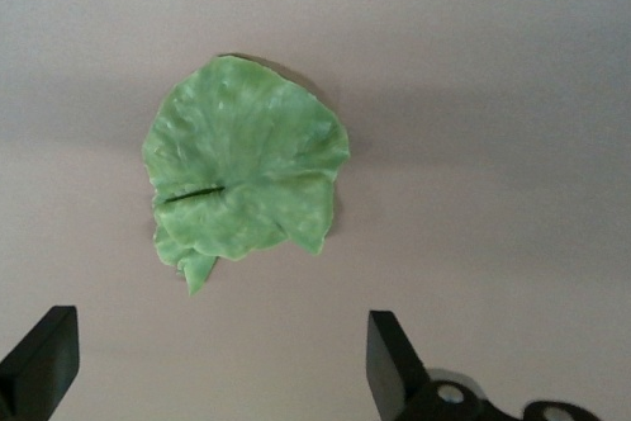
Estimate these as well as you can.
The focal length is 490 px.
| the lettuce z distance from camera | 24.5 cm |
| width (the lettuce) | 10.6 cm |
